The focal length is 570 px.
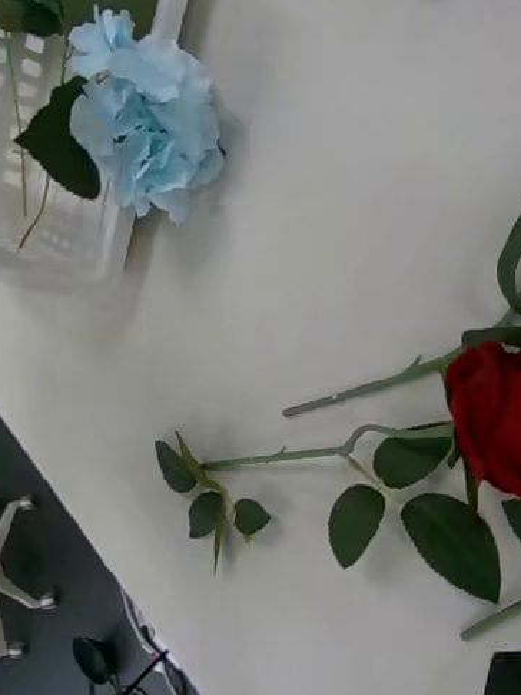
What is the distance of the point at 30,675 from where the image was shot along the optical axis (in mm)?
2055

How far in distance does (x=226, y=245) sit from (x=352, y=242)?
12.2 centimetres

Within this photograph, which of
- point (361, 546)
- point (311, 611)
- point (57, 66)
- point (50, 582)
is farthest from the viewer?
point (50, 582)

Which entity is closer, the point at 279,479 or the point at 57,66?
the point at 279,479

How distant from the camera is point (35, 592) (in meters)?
2.056

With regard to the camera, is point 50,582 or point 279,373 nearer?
point 279,373

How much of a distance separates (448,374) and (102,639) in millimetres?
1857

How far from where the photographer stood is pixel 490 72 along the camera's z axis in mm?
344

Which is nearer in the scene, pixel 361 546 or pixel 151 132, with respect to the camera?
pixel 361 546

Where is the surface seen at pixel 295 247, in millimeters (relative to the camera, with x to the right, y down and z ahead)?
(26, -74, 430)

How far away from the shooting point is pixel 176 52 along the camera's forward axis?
43.7 cm

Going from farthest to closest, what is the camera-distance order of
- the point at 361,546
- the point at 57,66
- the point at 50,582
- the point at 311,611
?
the point at 50,582, the point at 57,66, the point at 311,611, the point at 361,546

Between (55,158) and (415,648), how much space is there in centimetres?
42.6

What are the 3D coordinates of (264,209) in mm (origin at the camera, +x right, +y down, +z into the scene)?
(2, -107, 453)

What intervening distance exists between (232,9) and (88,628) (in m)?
1.909

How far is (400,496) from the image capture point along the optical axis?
0.362 meters

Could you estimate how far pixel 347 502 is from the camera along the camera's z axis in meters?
0.344

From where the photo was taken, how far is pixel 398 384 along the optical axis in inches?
14.50

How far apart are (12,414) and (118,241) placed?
0.341 meters

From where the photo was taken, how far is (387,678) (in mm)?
359

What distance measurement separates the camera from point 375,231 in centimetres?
38.6

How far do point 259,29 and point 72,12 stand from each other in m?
0.164

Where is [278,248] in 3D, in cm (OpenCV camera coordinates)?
(1.3, -7.5, 44.0)
